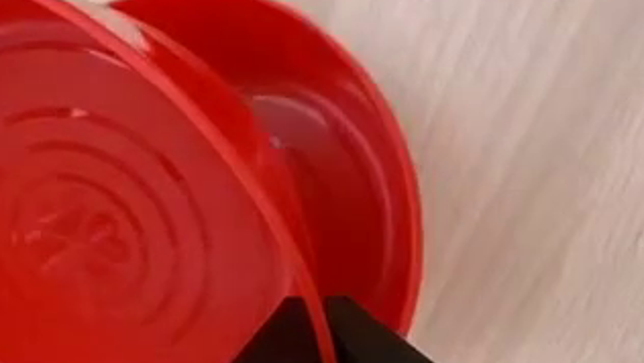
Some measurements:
> How far is the point at (66, 257) from where the picture was taken? Round it.
Looks like 13 cm.
> The point at (532, 41) — depth? Round it.
That's 19 cm.
> quick check: the point at (155, 249) or the point at (431, 33) closer to cam?
That would be the point at (155, 249).
> Not the pixel distance, the real one: how far is the point at (532, 41) from the point at (361, 221)? Round it.
Best guess: 7 cm.
> Measure the point at (155, 249) to the point at (335, 188), straight line. Round it.
It comes to 6 cm.
